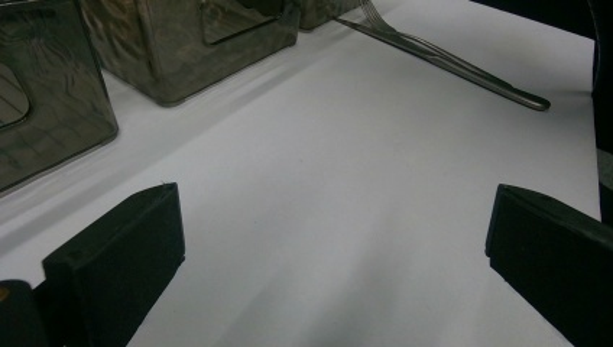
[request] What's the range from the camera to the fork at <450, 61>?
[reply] 31.0 centimeters.
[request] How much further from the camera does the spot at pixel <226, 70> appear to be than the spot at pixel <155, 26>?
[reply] 6.0 centimeters.
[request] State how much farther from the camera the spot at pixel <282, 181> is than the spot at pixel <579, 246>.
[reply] 11.8 centimeters.
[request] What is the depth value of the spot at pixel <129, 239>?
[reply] 6.6 centimeters.
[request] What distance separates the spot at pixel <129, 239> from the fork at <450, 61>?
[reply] 32.8 centimeters.
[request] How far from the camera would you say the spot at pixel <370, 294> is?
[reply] 14.3 centimeters.
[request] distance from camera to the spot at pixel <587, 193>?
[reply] 21.2 centimeters.
